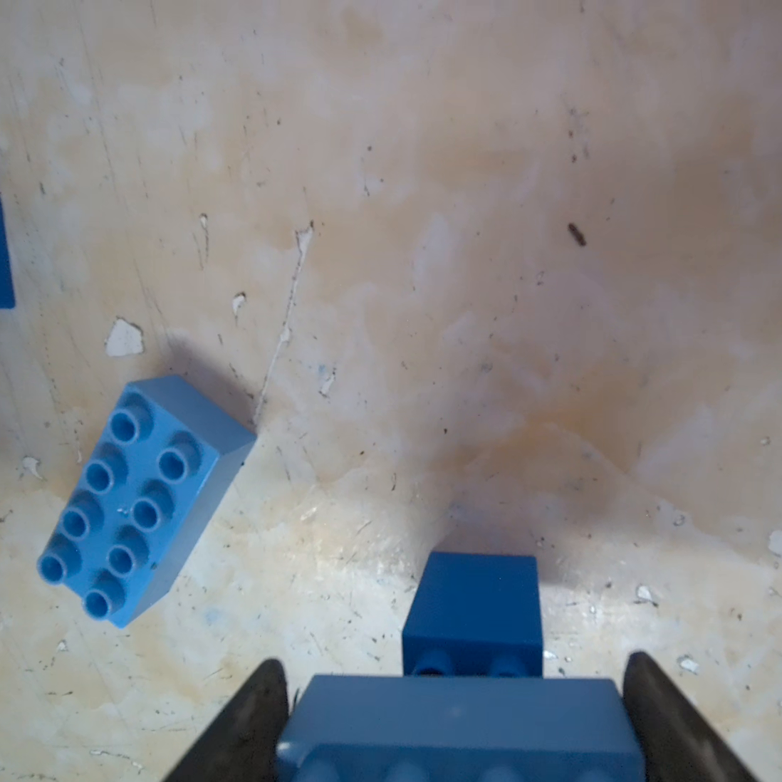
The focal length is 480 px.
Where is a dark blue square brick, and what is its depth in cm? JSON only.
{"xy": [473, 606], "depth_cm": 11.7}
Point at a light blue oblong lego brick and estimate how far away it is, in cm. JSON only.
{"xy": [459, 746], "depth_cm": 7.8}
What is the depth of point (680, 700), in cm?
8.0
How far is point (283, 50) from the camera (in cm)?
12.8
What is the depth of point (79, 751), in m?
0.177
